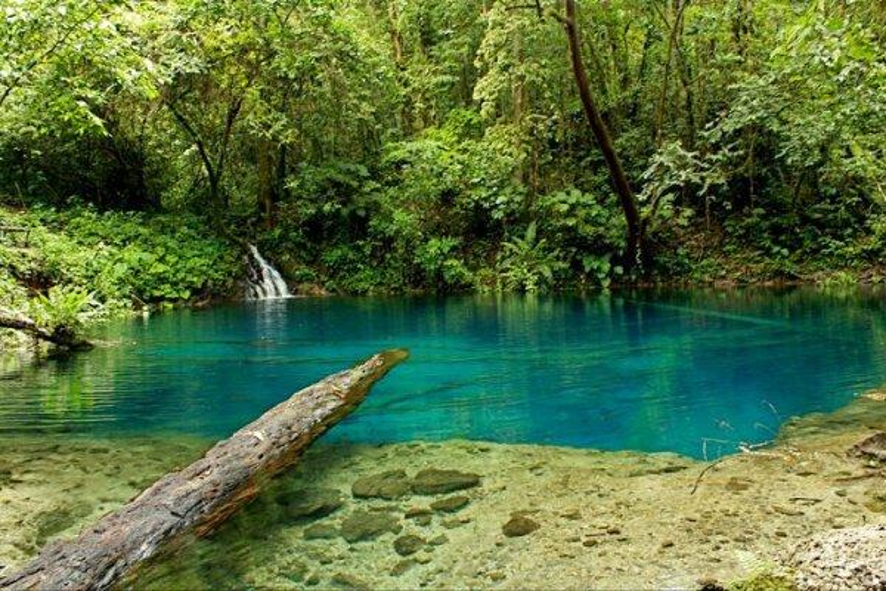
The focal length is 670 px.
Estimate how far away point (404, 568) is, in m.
3.315
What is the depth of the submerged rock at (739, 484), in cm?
395.7
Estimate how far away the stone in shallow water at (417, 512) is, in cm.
398.7
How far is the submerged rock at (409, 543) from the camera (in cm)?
356.4
